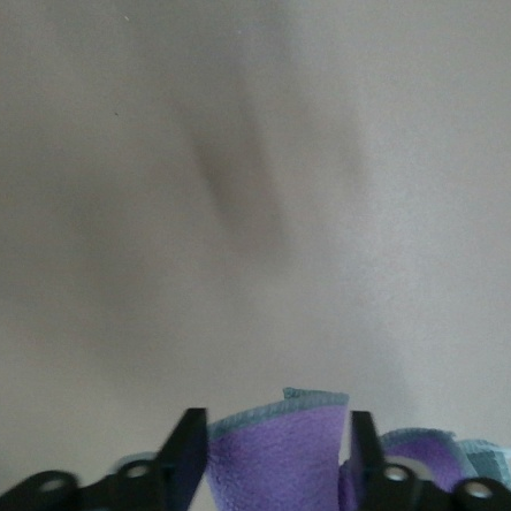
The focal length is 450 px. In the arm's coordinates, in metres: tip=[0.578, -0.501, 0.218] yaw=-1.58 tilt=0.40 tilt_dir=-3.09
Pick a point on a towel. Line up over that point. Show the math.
Towel: pixel (280, 483)
Spot straight below the gripper: (278, 449)
Error right in the picture ~ 0.001 m
Error up in the picture ~ 0.010 m (measured in the arm's xy plane; from this camera angle, the point appears below the landing spot)
Picture right, in the arm's axes = (cos(yaw), sin(yaw)) = (cos(-1.58), sin(-1.58)) = (-0.009, -1.000)
Picture up, in the arm's axes = (-sin(yaw), cos(yaw)) = (1.000, -0.009)
Move = error right * picture right + error up * picture up = 0.001 * (-0.009, -1.000) + 0.010 * (1.000, -0.009) = (0.010, -0.001) m
Goal = tip + move = (0.578, -0.501) + (0.010, -0.001) = (0.588, -0.502) m
Length of the move = sqrt(0.010**2 + (-0.001)**2) = 0.010 m
Lined up already (within 0.02 m)? 0.010 < 0.02, so yes
